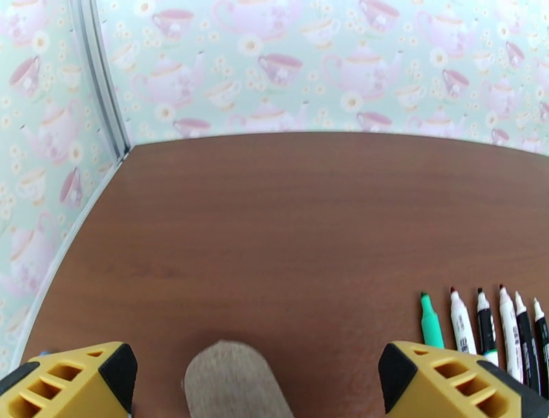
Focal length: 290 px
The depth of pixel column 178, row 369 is 188 millimetres.
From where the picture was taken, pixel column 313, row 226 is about 288 millimetres away.
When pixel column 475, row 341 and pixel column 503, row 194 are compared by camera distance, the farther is pixel column 503, row 194.
